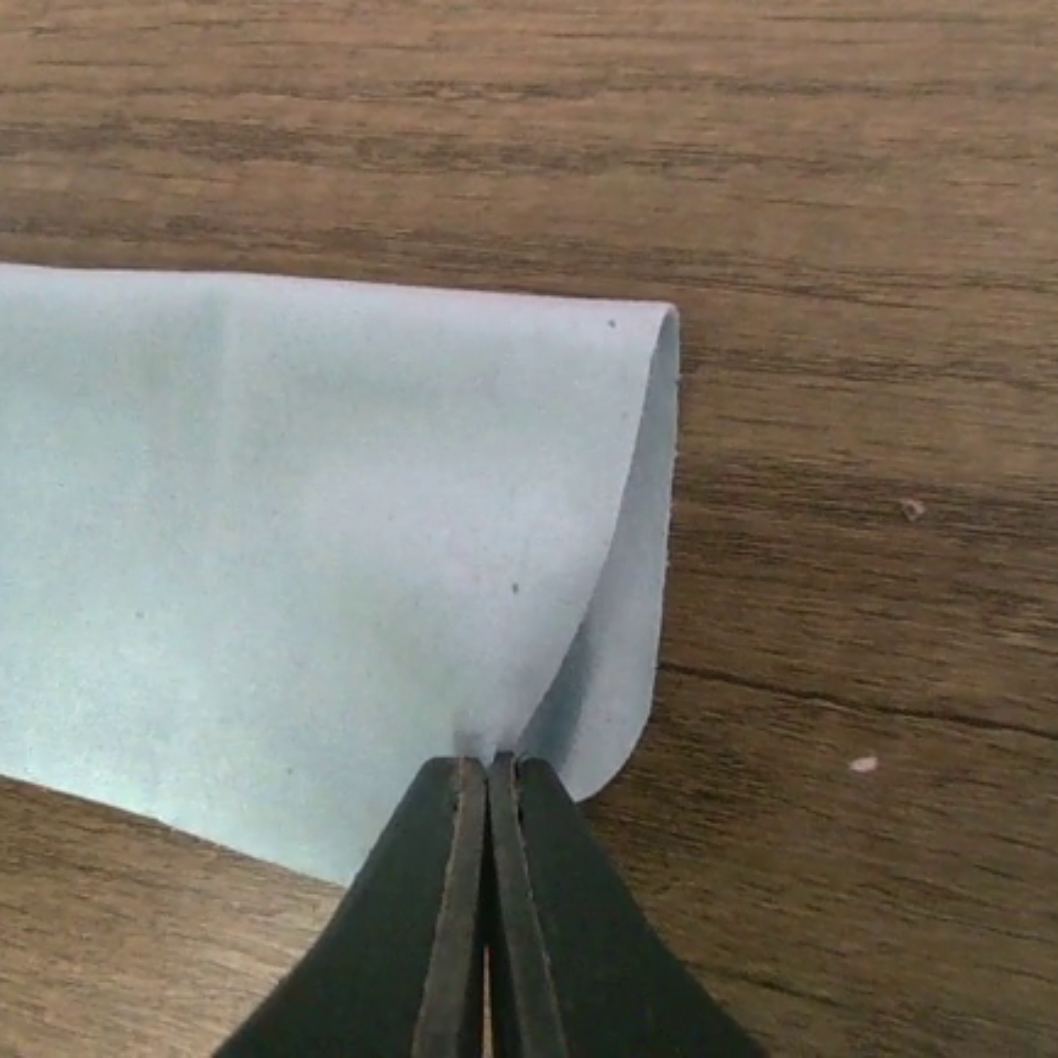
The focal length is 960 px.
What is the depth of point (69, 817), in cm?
12.3
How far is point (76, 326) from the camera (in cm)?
12.4
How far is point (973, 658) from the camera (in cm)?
9.9
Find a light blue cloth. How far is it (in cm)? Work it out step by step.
Pixel: (189, 550)
Edges: (150, 815), (189, 274)
Span in the image = sqrt((189 - 150)**2 + (815 - 274)**2) = 542 px
Real span ~ 6.7 cm
Depth = focal length * real span / span in the image = 960 * 6.7 / 542 = 11.9 cm
